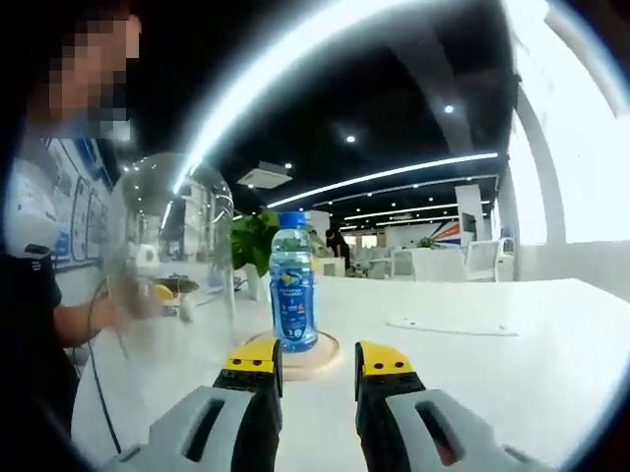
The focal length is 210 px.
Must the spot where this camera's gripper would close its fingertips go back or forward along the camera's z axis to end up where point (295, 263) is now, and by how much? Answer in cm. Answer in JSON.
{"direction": "forward", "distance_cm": 15.3}

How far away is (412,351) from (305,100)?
285.7cm

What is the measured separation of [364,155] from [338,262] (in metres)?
2.36

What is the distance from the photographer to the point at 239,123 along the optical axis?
2565 mm

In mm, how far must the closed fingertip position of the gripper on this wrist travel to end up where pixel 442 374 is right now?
191

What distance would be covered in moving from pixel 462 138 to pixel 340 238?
364.0 centimetres

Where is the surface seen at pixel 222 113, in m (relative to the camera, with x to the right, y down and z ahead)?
(-1.309, -1.671, 2.105)

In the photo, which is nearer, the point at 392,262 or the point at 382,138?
the point at 392,262

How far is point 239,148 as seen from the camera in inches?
125.23

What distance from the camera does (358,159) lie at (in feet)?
12.23

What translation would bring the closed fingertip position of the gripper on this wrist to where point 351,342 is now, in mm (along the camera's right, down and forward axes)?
(39, 124, 210)

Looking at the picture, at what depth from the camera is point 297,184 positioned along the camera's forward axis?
4.71 meters

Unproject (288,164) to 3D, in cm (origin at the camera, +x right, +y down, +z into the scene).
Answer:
(-67.7, -150.8, 384.5)

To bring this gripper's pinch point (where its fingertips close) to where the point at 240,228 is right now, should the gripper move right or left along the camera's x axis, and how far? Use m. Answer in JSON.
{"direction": "left", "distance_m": 0.252}

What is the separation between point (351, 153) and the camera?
3.54 m

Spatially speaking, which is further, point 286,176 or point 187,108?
point 286,176

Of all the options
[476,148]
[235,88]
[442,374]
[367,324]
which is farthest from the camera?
[476,148]

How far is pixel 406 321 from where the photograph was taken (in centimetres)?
42.4

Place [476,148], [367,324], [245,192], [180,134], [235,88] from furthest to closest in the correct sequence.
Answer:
1. [245,192]
2. [476,148]
3. [180,134]
4. [235,88]
5. [367,324]

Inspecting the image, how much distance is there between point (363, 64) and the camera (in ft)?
5.46

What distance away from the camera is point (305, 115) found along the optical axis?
100.58 inches

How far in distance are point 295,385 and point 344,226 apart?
18.273 ft

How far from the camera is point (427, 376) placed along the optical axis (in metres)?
0.20

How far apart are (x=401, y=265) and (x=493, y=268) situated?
1048mm

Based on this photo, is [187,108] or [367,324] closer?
[367,324]

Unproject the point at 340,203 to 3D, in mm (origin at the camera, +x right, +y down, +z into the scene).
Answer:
(451, -1059, 5623)

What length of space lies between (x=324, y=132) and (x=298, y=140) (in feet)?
1.50
